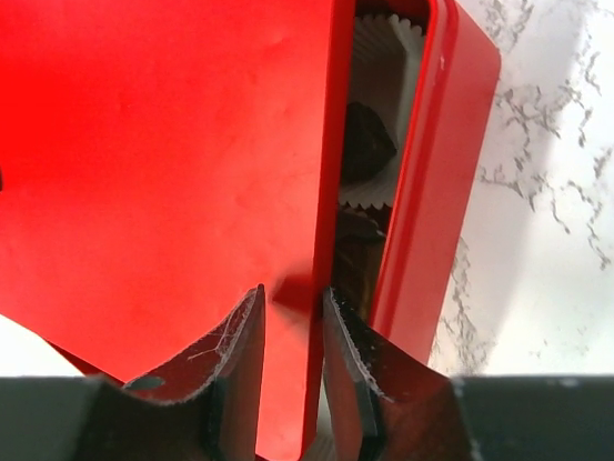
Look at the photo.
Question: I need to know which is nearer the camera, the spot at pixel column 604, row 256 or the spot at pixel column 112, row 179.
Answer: the spot at pixel column 604, row 256

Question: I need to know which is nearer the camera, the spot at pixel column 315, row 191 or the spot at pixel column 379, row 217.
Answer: the spot at pixel column 315, row 191

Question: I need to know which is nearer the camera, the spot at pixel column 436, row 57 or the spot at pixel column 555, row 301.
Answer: the spot at pixel column 436, row 57

